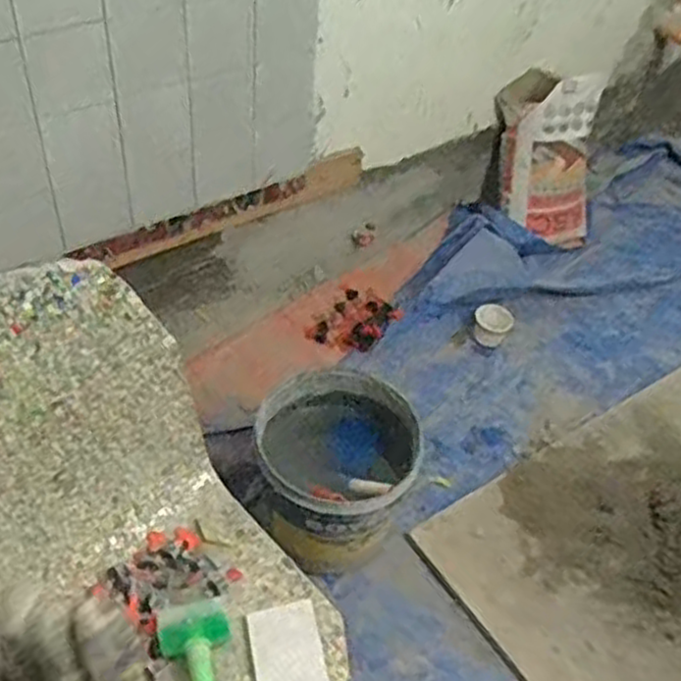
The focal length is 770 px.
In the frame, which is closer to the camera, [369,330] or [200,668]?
[200,668]

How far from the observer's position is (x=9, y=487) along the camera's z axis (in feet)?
3.23

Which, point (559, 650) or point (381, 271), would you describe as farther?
point (381, 271)

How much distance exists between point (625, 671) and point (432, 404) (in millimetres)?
711

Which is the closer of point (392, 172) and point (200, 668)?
point (200, 668)

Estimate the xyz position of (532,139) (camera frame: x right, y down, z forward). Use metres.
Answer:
(0.491, -0.514, 2.009)

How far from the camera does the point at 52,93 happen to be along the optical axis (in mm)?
1273

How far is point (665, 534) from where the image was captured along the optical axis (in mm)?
1647

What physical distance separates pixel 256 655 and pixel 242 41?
1.06m

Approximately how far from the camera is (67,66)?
4.127ft

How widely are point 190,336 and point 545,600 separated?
955 mm

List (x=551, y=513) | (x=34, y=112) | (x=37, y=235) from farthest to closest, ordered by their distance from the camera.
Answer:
(x=551, y=513), (x=37, y=235), (x=34, y=112)

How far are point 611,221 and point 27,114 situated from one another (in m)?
1.73

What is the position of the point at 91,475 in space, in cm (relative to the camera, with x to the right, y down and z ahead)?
(-34.8, 18.9, 107.0)

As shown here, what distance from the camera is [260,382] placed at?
6.165 ft

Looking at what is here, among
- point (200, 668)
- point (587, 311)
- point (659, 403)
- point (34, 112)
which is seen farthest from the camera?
point (587, 311)

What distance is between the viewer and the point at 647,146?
2.43 metres

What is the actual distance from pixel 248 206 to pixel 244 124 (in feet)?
0.76

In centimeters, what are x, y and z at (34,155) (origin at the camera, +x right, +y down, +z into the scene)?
(-53.0, -32.1, 132.9)

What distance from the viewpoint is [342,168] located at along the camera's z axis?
1866mm

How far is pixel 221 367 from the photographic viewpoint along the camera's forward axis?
1.83m

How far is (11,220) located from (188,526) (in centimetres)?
65.1

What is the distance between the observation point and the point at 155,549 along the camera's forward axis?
1.11 m
